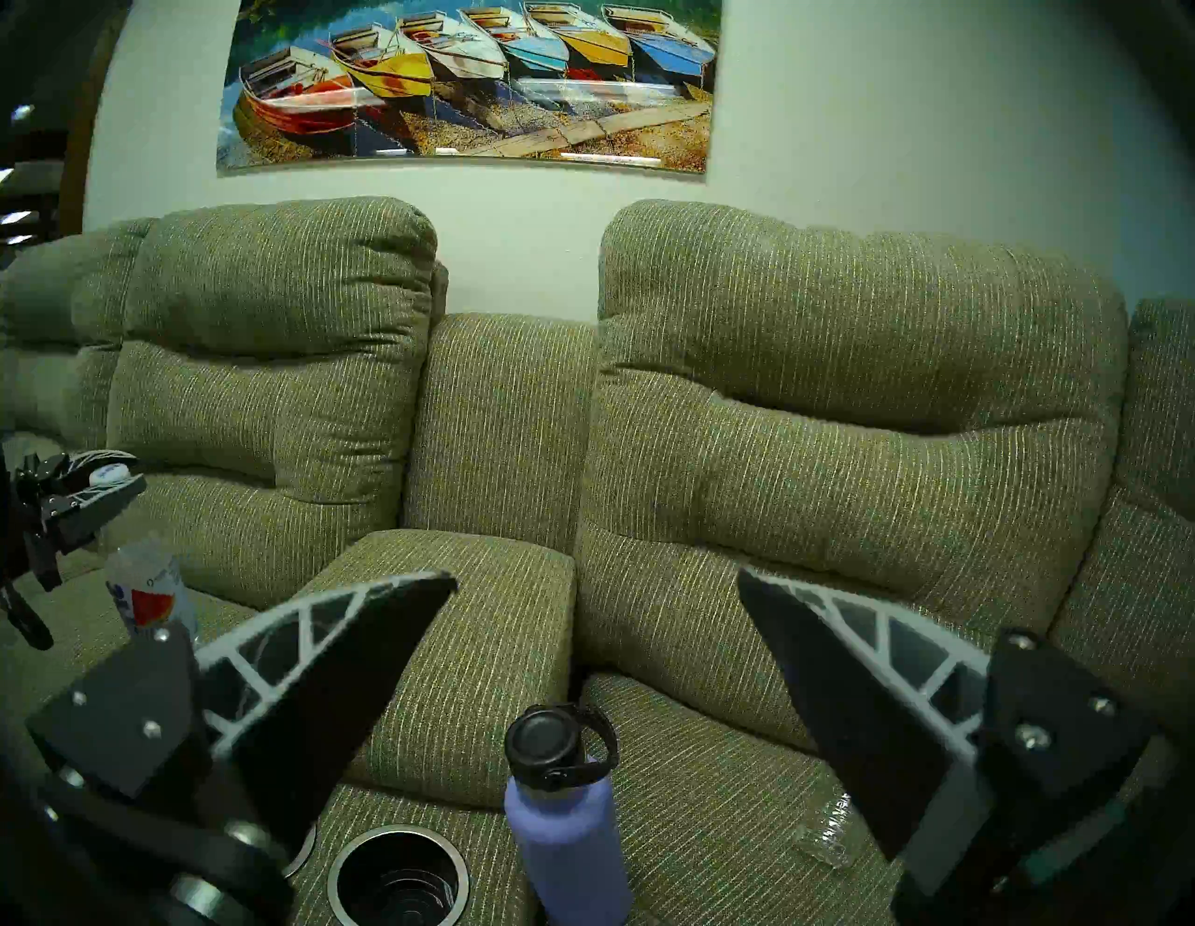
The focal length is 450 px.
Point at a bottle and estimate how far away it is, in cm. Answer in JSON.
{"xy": [562, 821], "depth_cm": 24.9}
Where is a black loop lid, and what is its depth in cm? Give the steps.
Pixel: (545, 750)
Endpoints: (559, 704), (563, 788)
Apparent size = sqrt((563 - 559)**2 + (788 - 704)**2) = 84 px
True size ~ 4.9 cm
Distance from the camera = focal length * true size / apparent size = 450 * 4.9 / 84 = 26.2 cm
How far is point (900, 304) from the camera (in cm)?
47.9
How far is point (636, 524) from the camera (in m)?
0.611
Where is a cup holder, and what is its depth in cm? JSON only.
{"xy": [400, 876], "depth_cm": 30.9}
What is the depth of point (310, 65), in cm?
84.3
